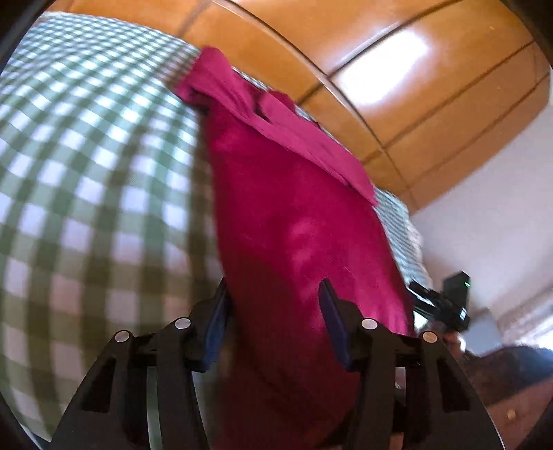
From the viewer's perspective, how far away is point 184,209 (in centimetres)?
12.1

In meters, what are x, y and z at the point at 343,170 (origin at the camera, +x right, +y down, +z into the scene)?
(0.129, -0.119, 0.391)

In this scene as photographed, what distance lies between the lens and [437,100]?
519 mm

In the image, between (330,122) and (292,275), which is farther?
(330,122)

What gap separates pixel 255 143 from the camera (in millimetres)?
223

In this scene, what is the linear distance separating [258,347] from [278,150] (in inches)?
8.74

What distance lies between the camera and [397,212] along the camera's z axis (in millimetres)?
939

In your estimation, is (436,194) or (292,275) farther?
(436,194)

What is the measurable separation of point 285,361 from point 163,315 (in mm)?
67

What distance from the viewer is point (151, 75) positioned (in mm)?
159

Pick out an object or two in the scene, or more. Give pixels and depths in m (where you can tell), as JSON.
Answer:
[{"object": "green checked bedspread", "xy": [86, 156]}, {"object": "orange wooden wardrobe", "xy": [397, 69], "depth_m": 0.438}, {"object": "red garment", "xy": [294, 215], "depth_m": 0.183}, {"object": "plain pale wall", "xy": [484, 215]}]

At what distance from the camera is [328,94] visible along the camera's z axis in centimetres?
52.1

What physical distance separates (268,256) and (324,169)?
0.24 m

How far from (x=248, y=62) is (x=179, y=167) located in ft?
1.49

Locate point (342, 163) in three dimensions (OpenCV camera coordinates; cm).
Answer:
(13.3, -13.7, 40.4)

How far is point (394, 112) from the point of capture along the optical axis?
0.58m

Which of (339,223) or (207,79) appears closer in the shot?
(207,79)

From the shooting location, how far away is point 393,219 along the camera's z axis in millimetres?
802
